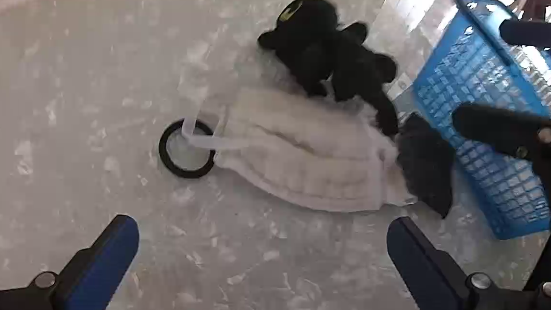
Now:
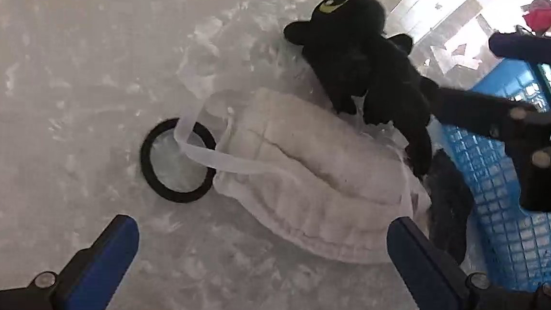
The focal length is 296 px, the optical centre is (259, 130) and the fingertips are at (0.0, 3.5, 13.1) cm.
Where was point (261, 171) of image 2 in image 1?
[250, 147]
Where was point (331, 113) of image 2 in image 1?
[304, 97]
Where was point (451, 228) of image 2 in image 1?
[432, 179]
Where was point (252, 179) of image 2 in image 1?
[243, 153]
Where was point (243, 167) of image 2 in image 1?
[235, 145]
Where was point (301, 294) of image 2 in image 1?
[296, 239]
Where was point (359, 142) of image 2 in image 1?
[330, 115]
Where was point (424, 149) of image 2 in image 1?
[388, 113]
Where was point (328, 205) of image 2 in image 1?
[307, 166]
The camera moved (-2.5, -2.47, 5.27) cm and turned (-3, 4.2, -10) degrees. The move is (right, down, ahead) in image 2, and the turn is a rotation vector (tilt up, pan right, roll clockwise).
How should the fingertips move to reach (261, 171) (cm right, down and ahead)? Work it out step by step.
Same point in image 1: (250, 147)
Lens distortion: small
Without the rotation = (250, 147) rotated by (3, -4.2, 10) degrees = (227, 128)
Disparity in y = 128 - 171 = -43 px
Pixels from centre = 128 - 130 = -2 px
Depth = (focal length * move down - pixels from centre * move ahead) / disparity = (296 * (-2.47) - (-2) * 5.27) / (-43) = (-731.12 - (-10.54)) / (-43) = -720.58 / (-43) = 16.8 cm
Right of the camera = (x - centre x) * depth / focal length = (261 - 259) * 16.8 / 296 = 0.1 cm
Down from the camera = (y - centre y) * depth / focal length = (171 - 130) * 16.8 / 296 = 2.3 cm
Offset = (right, down, depth) - fingertips = (0.1, 2.3, 16.8) - (0.0, 3.5, 13.1) = (0.1, -1.2, 3.7) cm
Would closing now pinch that exact spot? no
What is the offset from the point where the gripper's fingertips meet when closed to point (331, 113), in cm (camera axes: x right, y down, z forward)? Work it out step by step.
Same point in image 1: (304, 97)
Lens distortion: small
Without the rotation = (304, 97) rotated by (3, -4.2, 10) degrees = (289, 88)
Disparity in x = 289 - 331 = -42 px
Pixels from centre = 289 - 259 = 30 px
Depth = (focal length * move right - pixels from centre * move ahead) / disparity = (296 * (-2.5) - 30 * 5.27) / (-42) = (-740 - 158.1) / (-42) = -898.1 / (-42) = 21.4 cm
Right of the camera = (x - centre x) * depth / focal length = (331 - 259) * 21.4 / 296 = 5.2 cm
Down from the camera = (y - centre y) * depth / focal length = (113 - 130) * 21.4 / 296 = -1.2 cm
Offset = (right, down, depth) - fingertips = (5.2, -1.2, 21.4) - (0.0, 3.5, 13.1) = (5.2, -4.7, 8.3) cm
Would closing now pinch that exact spot? no
